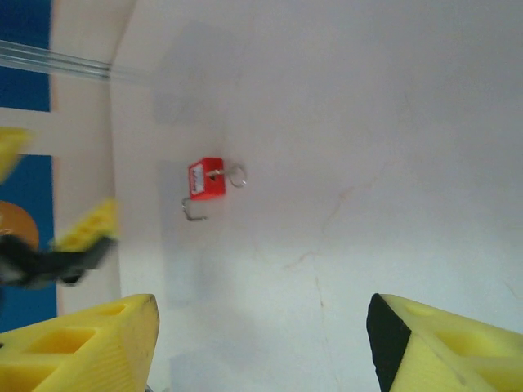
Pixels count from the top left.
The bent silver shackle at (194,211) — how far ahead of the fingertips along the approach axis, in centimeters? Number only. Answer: 27.1
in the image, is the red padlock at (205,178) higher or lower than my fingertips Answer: Higher.
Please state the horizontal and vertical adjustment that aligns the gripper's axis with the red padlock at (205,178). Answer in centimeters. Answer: left by 5.7 and down by 5.4
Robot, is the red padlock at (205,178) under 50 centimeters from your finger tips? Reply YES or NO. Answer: YES.
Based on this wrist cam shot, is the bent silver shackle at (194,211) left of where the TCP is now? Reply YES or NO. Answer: YES.
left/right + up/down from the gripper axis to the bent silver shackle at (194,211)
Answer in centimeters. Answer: left by 8.4 and down by 12.1
